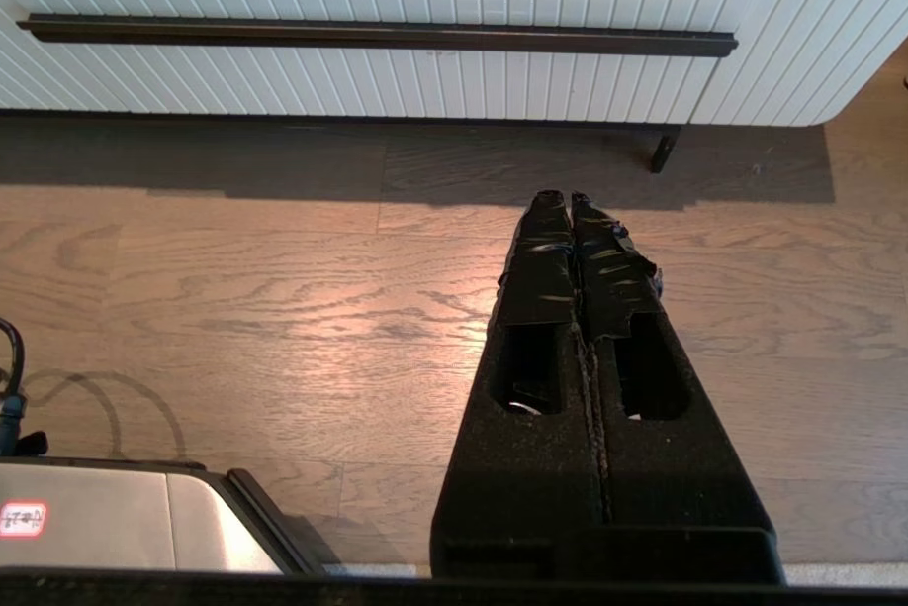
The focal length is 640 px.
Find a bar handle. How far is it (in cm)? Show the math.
Position in the image: (377, 35)
Edge pixels: (19, 27), (737, 45)
Apparent span = sqrt((737 - 19)^2 + (45 - 27)^2) = 718 px
True span ≈ 60.0 cm
Depth = focal length * true span / apparent span = 640 * 60.0 / 718 = 53.5 cm
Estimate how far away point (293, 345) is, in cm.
70.6
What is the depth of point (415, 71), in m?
0.588
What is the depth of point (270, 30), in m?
0.530
